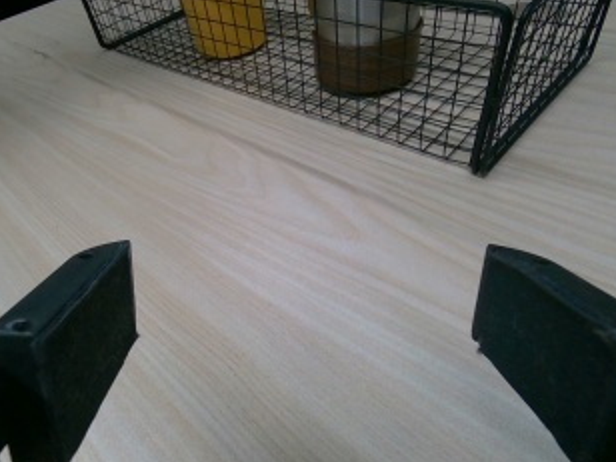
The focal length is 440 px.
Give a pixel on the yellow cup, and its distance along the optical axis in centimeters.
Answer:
(225, 19), 32.6 centimeters

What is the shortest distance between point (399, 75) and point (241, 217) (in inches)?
5.53

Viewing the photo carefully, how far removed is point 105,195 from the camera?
0.778ft

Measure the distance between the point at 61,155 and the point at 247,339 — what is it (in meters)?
0.199

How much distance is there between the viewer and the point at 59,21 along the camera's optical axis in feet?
1.595

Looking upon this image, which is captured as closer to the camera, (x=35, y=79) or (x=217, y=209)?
(x=217, y=209)

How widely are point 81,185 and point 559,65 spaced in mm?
299

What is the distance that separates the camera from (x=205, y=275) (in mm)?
190

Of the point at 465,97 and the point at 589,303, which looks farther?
the point at 465,97

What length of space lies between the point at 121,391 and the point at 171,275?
5.5 centimetres

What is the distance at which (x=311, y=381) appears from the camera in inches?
6.00

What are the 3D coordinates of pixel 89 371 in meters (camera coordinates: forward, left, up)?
(0.071, 0.038, -0.024)

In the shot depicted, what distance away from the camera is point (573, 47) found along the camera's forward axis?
0.873ft

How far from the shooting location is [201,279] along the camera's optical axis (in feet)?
0.619

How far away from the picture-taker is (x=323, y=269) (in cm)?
18.8

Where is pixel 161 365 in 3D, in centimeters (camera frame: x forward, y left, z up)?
(16.0, 5.6, -5.1)

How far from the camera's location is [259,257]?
0.195 meters
